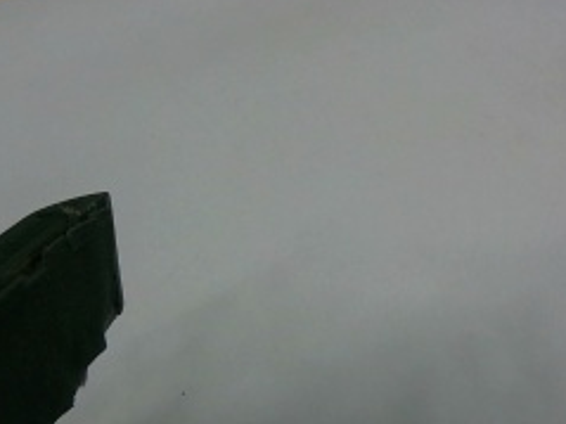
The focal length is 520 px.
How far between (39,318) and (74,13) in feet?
1.021

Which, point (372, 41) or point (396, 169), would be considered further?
point (372, 41)

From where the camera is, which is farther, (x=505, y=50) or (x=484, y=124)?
(x=505, y=50)

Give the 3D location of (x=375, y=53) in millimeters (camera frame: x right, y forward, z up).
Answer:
(50, 273, 86)

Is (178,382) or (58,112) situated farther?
(58,112)

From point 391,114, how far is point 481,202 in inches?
2.53

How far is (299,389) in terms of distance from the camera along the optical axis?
5.91 inches

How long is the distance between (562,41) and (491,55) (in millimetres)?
45

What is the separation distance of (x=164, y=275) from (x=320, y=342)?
2.36 inches

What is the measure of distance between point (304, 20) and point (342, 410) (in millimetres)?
235

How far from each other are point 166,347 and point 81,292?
89 mm

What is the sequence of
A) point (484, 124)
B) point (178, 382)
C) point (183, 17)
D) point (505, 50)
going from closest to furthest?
1. point (178, 382)
2. point (484, 124)
3. point (505, 50)
4. point (183, 17)

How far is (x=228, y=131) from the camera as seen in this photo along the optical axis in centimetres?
23.5

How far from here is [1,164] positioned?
23.0cm

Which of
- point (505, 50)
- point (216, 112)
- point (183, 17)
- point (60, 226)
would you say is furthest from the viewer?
point (183, 17)

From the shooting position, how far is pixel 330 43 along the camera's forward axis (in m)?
0.284

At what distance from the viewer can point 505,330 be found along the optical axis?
0.157 m

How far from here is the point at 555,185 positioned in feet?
0.646

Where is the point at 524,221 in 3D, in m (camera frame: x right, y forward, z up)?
(0.090, 0.186, -0.004)

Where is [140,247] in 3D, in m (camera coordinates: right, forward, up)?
(-0.051, 0.192, -0.013)

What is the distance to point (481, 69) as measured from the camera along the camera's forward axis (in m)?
0.256

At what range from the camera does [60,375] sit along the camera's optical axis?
0.247ft

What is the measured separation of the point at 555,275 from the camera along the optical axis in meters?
0.169
